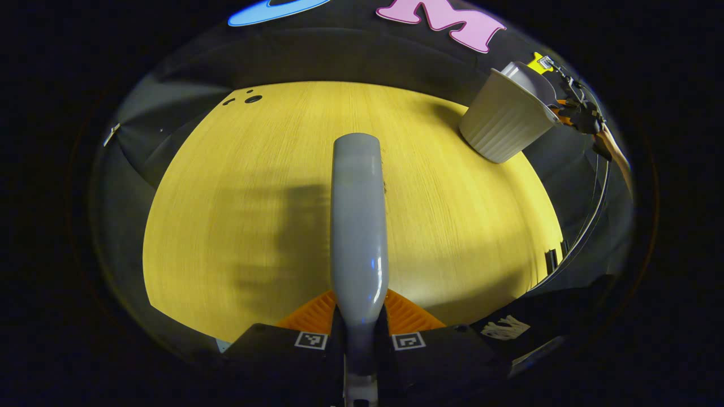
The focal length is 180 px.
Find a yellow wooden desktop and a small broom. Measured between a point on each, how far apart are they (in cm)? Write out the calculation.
Yellow wooden desktop: pixel (237, 215), depth: about 22.6 cm
Small broom: pixel (358, 226), depth: about 11.4 cm
Gap in the image plane: about 18.4 cm
Depth gap = 22.6 - 11.4 = 11.2 cm
Distance = sqrt(gap in the image plane^2 + depth gap^2) = sqrt(18.4^2 + 11.2^2) = 21.5 cm
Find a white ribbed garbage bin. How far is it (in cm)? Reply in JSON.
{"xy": [500, 121], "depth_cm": 27.1}
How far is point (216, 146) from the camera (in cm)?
28.3
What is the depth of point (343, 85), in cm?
48.8
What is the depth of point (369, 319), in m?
0.094
